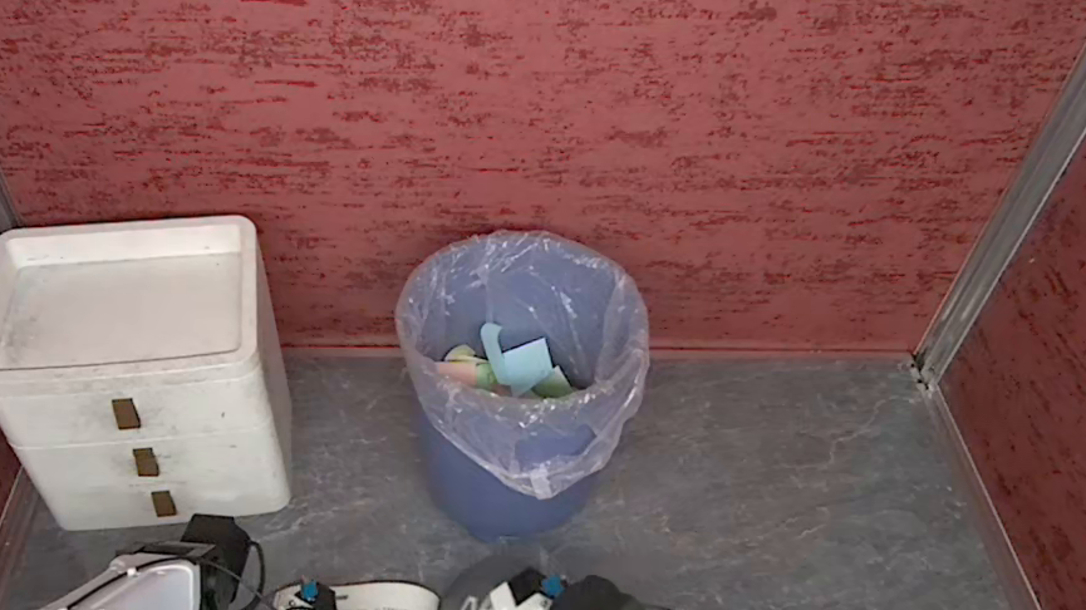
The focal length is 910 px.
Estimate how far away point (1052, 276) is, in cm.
103.8
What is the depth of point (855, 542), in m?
1.048
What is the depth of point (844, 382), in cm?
121.0
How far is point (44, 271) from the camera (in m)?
0.973
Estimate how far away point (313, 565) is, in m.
1.029
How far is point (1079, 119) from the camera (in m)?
0.974
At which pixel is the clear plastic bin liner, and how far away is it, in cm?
(569, 303), 99.2 cm
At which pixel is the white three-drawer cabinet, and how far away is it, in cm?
(138, 367), 87.6 cm
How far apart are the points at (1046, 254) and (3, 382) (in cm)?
113.7
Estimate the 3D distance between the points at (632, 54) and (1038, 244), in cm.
53.7
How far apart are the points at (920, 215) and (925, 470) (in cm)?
31.2
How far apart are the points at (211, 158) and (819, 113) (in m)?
0.676
